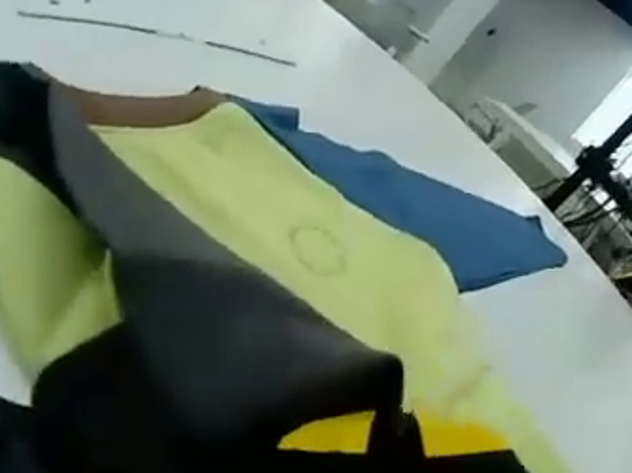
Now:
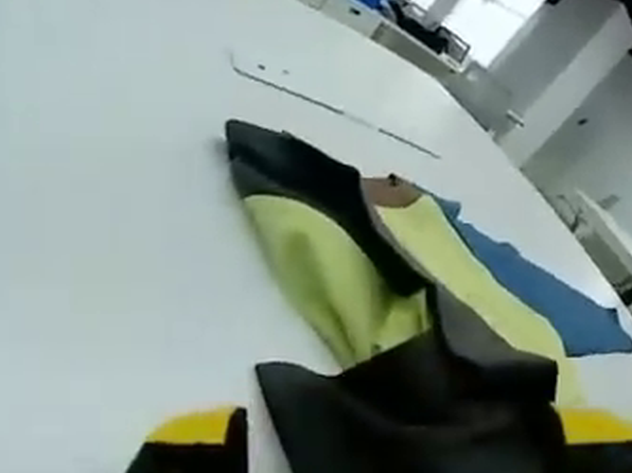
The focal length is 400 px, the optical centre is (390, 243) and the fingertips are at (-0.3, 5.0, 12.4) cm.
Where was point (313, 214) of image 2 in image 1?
out of view
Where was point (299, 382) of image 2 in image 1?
out of view
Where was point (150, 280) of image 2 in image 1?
out of view
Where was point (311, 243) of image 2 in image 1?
out of view
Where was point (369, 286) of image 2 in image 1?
[53, 256]
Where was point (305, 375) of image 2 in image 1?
out of view
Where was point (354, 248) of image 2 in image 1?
[44, 202]
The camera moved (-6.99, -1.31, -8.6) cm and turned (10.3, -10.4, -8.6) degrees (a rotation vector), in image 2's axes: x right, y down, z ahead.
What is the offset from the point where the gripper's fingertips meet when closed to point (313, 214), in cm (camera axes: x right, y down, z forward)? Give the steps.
Same point in image 1: out of view, so can't triangulate
Depth ≈ 18.8 cm
Right of the camera = (x − centre x) × depth ÷ focal length = (313 − 390) × 18.8 ÷ 400 = -3.6 cm
Down from the camera = (y − centre y) × depth ÷ focal length = (214 − 243) × 18.8 ÷ 400 = -1.4 cm
From the fingertips = (right, down, depth) − fingertips = (-3.6, -1.4, 18.8) − (-0.3, 5.0, 12.4) = (-3.3, -6.4, 6.4) cm
Between the fingers? no
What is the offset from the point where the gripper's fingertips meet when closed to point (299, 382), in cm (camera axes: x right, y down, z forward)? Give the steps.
Same point in image 1: out of view, so can't triangulate
Depth ≈ 13.9 cm
Right of the camera ≈ -3.4 cm
Down from the camera ≈ 5.2 cm
From the fingertips = (right, down, depth) − fingertips = (-3.4, 5.2, 13.9) − (-0.3, 5.0, 12.4) = (-3.1, 0.2, 1.5) cm
Between the fingers? maybe
